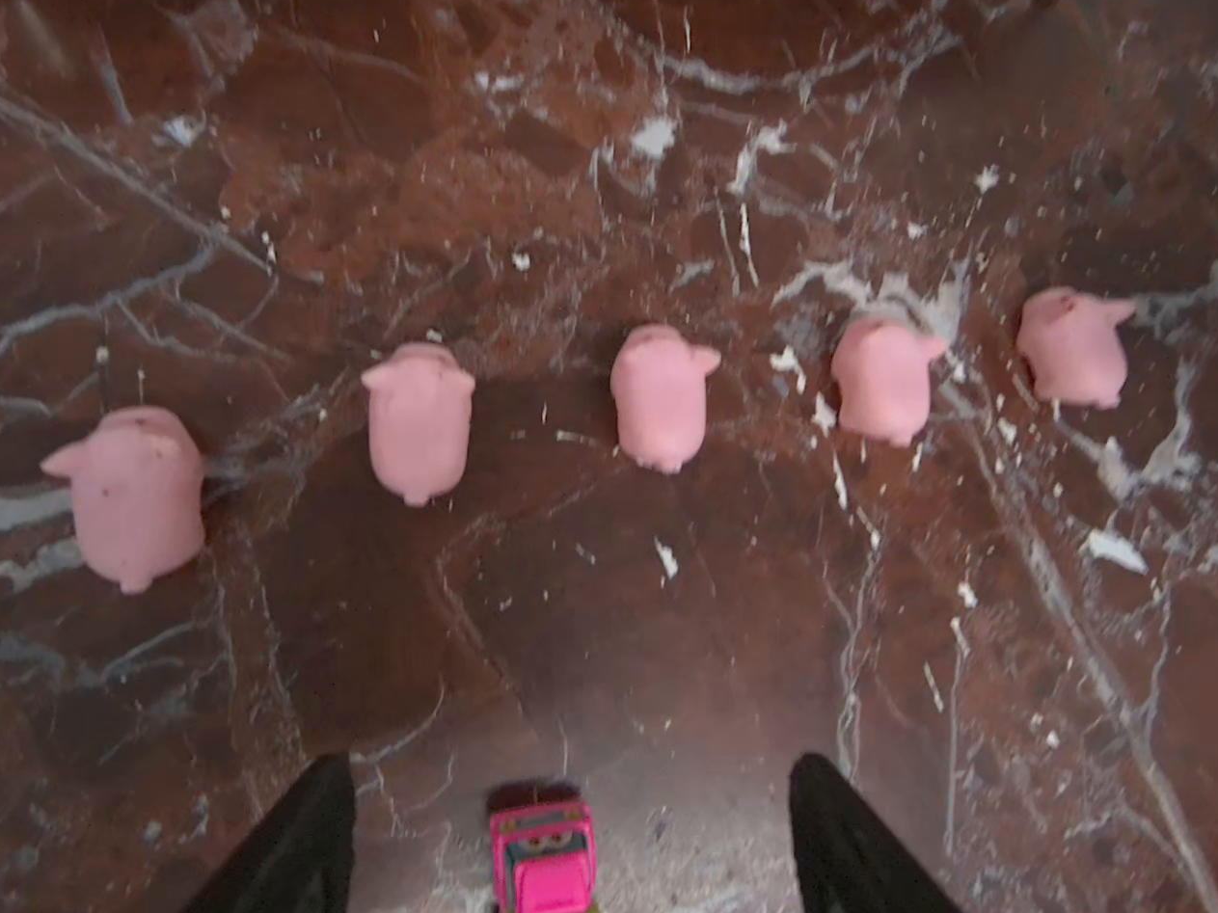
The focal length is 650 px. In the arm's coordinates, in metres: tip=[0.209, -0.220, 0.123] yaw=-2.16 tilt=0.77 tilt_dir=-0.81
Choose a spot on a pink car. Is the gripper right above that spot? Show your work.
Pink car: pixel (545, 890)
Going straight down, the gripper lands at: (492, 708)
Gap right in the image ~ 0.012 m
Gap up in the image ~ -0.039 m
Image right, in the arm's axes = (cos(yaw), sin(yaw)) = (cos(-2.16), sin(-2.16)) = (-0.556, -0.831)
Image up, in the arm's axes = (-sin(yaw), cos(yaw)) = (0.831, -0.556)
Move = gap right * image right + gap up * image up = 0.012 * (-0.556, -0.831) + (-0.039) * (0.831, -0.556) = (-0.039, 0.012) m
Goal = tip + move = (0.209, -0.220) + (-0.039, 0.012) = (0.170, -0.208) m
Distance to move = sqrt((-0.039)**2 + 0.012**2) = 0.041 m
Lined up (within 0.02 m)? 0.041 >= 0.02, so no
